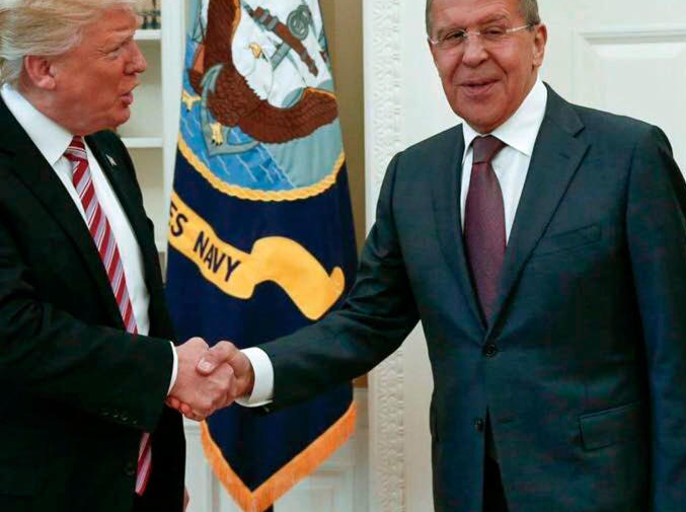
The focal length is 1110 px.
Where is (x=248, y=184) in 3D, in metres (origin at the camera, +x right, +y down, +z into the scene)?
(-0.24, -0.18, 2.81)

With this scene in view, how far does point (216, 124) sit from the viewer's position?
2818 mm

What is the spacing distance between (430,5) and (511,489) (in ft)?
2.74

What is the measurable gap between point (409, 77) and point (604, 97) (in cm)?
54

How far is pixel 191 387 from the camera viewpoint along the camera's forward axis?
1920 millimetres

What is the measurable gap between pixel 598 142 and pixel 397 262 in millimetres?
468

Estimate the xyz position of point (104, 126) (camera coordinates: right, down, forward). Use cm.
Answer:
(-41, -22, 188)

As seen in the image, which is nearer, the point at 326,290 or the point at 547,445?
the point at 547,445

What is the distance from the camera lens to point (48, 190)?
1.74 meters

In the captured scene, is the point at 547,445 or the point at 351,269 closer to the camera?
the point at 547,445

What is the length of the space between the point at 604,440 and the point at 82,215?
0.92m

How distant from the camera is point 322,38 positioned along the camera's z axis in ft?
9.24

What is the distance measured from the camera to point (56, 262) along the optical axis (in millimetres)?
1726

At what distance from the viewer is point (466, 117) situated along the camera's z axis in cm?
191

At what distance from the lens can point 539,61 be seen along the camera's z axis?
1.93m

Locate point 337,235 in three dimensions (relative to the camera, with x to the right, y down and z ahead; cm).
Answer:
(-1, -5, 282)

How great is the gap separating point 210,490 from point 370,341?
123 centimetres

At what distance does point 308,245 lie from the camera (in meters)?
2.81

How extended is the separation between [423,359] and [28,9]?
161 centimetres

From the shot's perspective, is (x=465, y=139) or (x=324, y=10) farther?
(x=324, y=10)

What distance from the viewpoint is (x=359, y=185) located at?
328 cm
